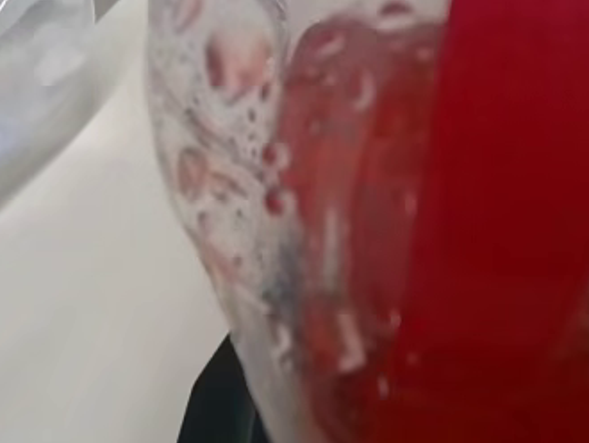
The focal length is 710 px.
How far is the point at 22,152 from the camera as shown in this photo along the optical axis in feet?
0.718

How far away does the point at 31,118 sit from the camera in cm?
20.5

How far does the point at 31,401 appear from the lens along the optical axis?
6.17 inches

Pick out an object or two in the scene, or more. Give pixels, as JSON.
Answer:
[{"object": "red drink", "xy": [557, 281]}]

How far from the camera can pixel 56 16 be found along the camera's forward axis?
20.3cm

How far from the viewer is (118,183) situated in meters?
0.205

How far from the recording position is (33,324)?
17.2cm

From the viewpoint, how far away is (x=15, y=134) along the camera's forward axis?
20.2cm

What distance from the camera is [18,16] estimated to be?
193 millimetres
